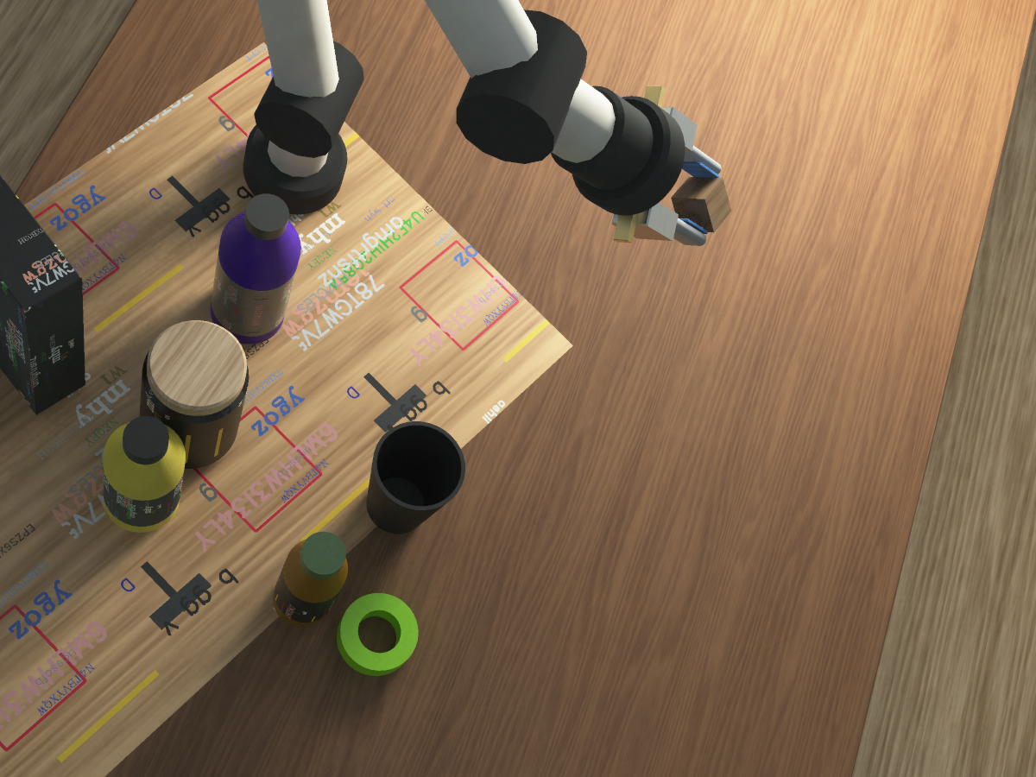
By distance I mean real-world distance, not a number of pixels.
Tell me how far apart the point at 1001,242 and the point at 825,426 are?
1362 mm

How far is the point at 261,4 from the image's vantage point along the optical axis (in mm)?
1016

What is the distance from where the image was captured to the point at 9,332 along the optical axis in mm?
1005

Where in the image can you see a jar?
(196, 388)

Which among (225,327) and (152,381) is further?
(225,327)

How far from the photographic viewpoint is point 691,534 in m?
1.195

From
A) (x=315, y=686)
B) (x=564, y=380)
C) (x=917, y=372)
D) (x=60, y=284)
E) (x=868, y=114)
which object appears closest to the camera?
(x=60, y=284)

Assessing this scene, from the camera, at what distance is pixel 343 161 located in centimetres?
120.5

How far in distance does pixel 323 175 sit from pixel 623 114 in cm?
33.9

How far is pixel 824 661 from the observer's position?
1.182 m

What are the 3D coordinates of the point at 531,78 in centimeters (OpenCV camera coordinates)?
(0.8, -18.3, 86.7)

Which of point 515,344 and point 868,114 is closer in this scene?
point 515,344

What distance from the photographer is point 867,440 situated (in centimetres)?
127.2

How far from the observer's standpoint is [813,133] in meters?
1.386

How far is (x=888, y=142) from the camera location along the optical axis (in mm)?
1406

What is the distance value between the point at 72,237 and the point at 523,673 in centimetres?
49.0

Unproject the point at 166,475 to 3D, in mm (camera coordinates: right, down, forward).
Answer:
(-240, 59, 1003)

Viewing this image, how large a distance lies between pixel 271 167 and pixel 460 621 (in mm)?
393

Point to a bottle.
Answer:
(142, 474)
